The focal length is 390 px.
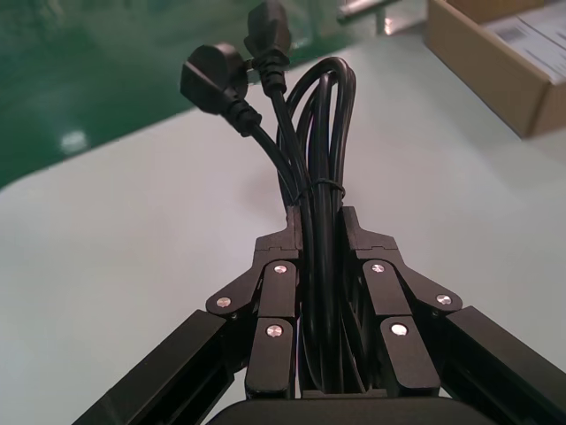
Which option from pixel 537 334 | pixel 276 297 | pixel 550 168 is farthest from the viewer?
pixel 550 168

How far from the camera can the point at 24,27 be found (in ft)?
4.938

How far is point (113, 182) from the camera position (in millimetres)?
411

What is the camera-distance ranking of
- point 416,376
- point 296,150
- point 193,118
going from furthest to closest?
point 193,118 > point 296,150 > point 416,376

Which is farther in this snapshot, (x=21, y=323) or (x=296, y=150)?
(x=21, y=323)

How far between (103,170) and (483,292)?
0.390 meters

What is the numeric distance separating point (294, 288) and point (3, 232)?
1.361 feet

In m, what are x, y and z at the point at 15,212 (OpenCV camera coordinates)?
(-0.288, 0.001, 0.423)

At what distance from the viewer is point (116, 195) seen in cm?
39.6

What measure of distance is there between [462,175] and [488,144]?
4.1 cm

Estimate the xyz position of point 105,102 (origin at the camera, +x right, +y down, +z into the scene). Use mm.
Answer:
(-731, -455, 1615)

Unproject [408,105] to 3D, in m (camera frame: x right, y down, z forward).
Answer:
(0.121, -0.103, 0.368)

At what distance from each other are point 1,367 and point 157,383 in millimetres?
300

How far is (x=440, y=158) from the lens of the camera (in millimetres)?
315

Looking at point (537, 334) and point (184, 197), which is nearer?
point (537, 334)

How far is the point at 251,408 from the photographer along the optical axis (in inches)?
2.74

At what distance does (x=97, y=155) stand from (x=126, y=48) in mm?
1387

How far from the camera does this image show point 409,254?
0.267 metres

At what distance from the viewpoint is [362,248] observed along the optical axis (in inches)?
5.11

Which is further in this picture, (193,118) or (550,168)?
(193,118)

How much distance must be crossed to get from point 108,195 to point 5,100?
154.3cm

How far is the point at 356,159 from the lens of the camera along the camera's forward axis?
13.39 inches

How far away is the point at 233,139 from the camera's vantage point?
15.96 inches
